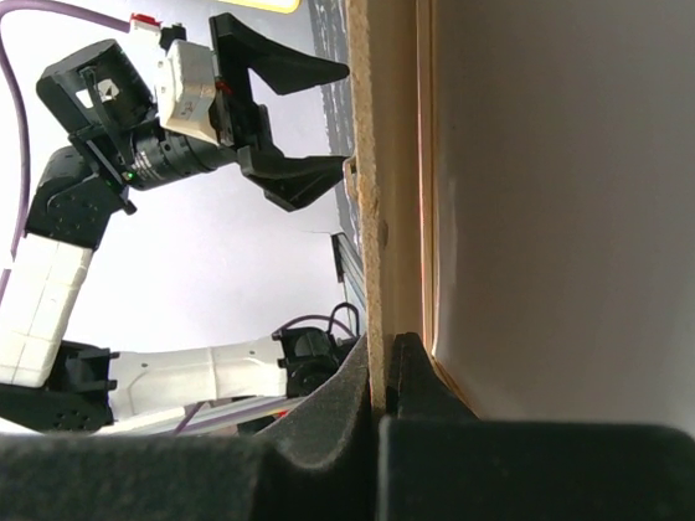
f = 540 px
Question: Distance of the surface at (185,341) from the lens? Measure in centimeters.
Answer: 100.8cm

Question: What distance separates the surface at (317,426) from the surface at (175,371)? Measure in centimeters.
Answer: 60.0cm

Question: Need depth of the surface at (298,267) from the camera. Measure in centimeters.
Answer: 101.1cm

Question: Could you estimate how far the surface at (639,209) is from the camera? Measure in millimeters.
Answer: 197mm

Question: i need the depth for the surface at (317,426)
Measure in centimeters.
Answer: 8.1cm

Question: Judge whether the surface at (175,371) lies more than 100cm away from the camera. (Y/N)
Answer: N

